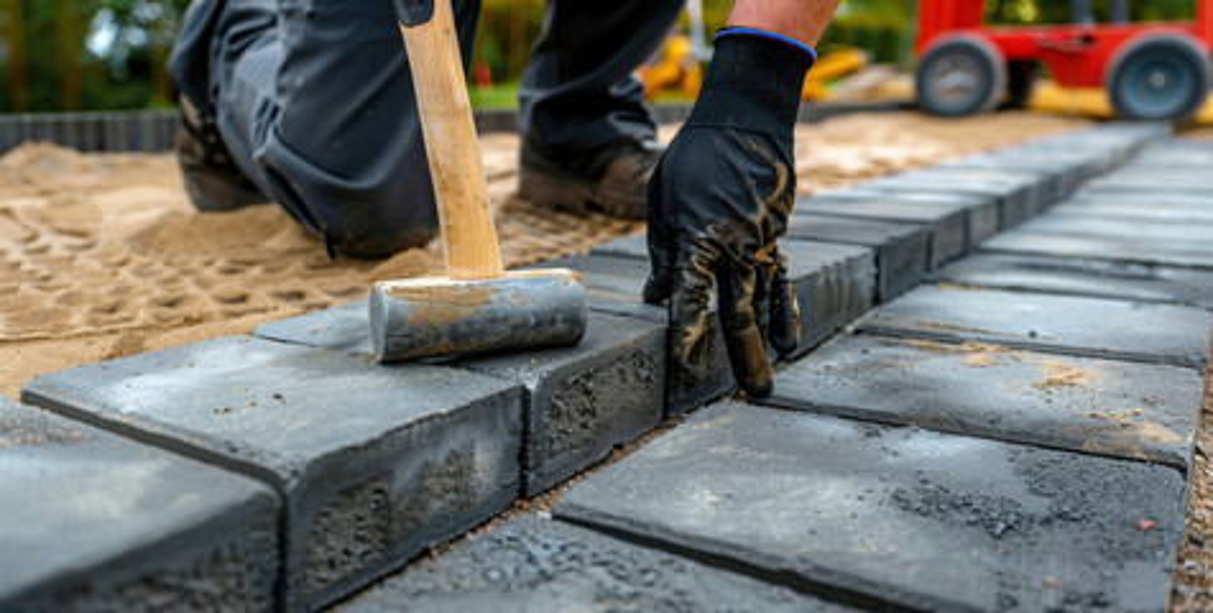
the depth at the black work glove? 854 mm.
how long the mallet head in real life 114 mm.
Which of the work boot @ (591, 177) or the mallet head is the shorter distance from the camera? The mallet head.
